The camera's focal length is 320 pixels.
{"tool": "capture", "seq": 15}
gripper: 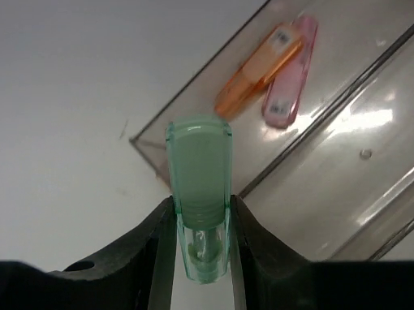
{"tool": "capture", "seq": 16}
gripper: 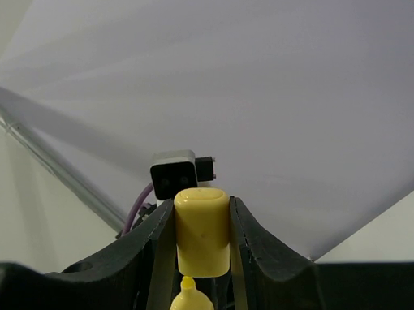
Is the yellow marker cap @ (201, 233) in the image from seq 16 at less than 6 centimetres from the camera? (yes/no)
no
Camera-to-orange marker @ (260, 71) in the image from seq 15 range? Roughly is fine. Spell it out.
twenty-four centimetres
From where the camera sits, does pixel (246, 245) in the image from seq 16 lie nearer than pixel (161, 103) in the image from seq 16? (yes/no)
yes
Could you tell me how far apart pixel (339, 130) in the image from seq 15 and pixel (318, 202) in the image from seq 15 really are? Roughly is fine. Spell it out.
six centimetres
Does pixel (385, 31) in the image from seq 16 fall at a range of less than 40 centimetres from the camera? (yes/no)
no
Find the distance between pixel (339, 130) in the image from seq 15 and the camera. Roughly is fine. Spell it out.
twenty-four centimetres
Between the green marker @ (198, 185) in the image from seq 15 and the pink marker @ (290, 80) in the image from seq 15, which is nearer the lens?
the green marker
